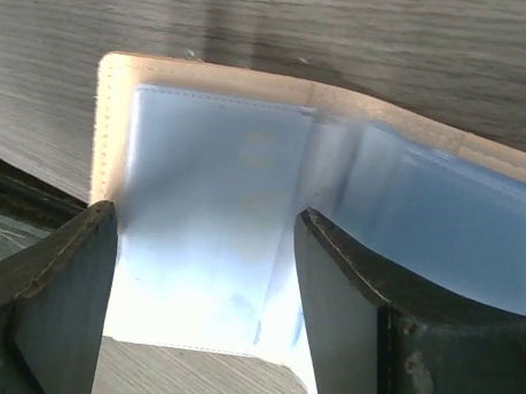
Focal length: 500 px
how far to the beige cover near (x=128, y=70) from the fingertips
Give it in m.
0.048 meters
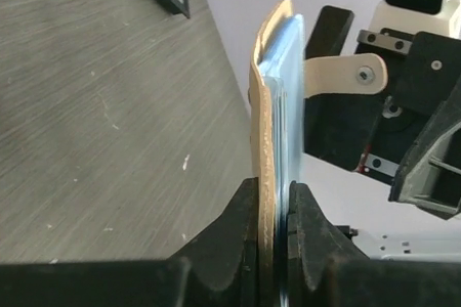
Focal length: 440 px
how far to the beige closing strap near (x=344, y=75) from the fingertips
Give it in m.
0.146 meters
